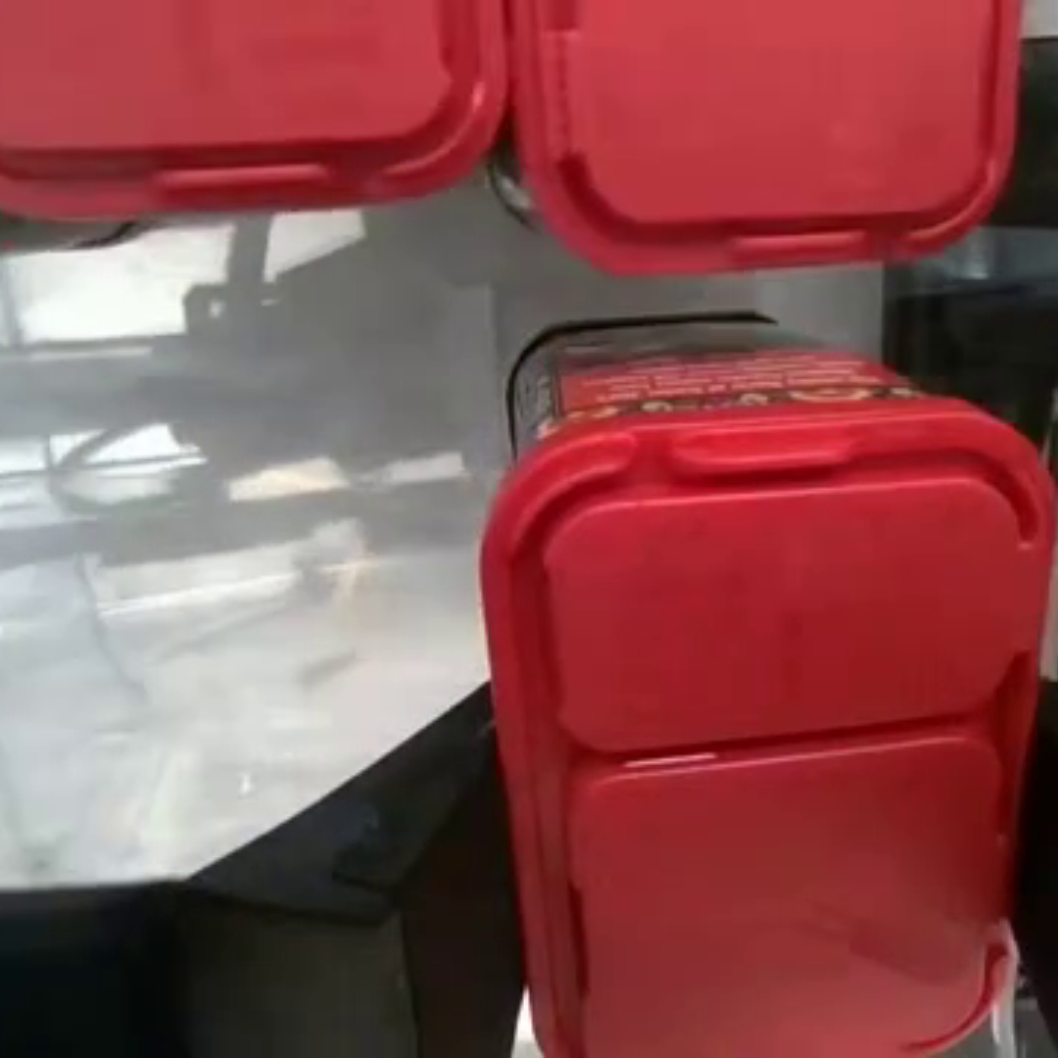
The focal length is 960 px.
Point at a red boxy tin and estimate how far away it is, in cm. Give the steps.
Location: (768, 539)
Edge pixels: (495, 689), (1035, 689)
Span in the image = 1035 - 495 = 540 px
Real span ≈ 4.5 cm
Distance from the camera = focal length * real span / span in the image = 960 * 4.5 / 540 = 8.0 cm
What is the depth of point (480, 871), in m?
0.074
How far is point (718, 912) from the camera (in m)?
0.082
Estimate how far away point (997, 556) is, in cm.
7.7
